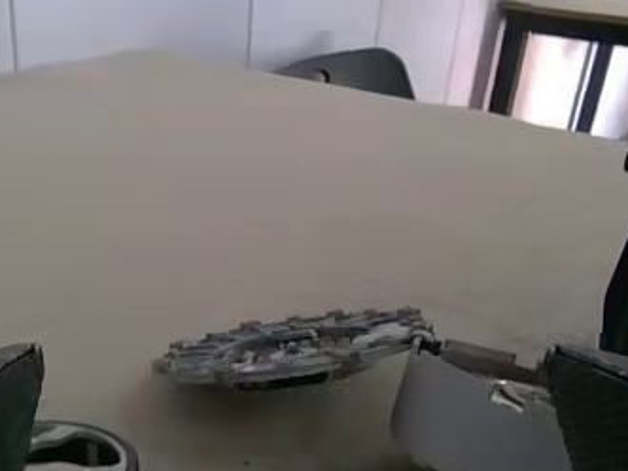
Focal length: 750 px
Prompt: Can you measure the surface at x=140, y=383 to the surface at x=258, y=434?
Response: 4.8 centimeters

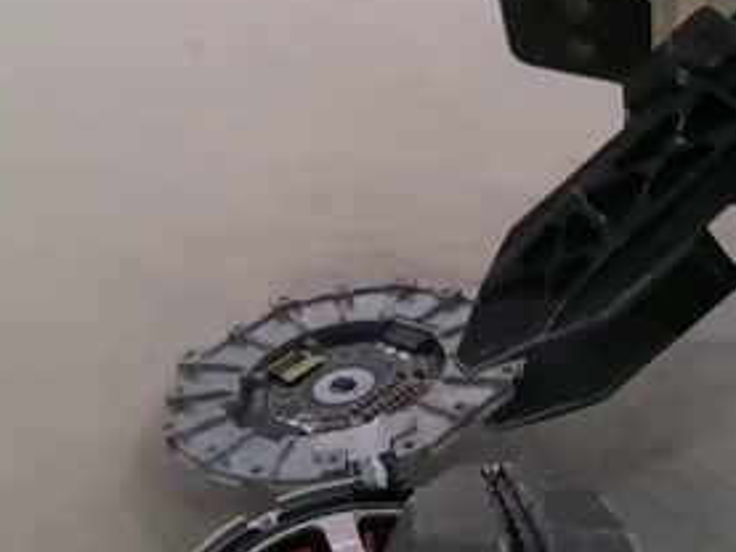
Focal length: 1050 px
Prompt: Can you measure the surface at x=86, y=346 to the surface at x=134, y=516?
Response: 7.8 centimeters

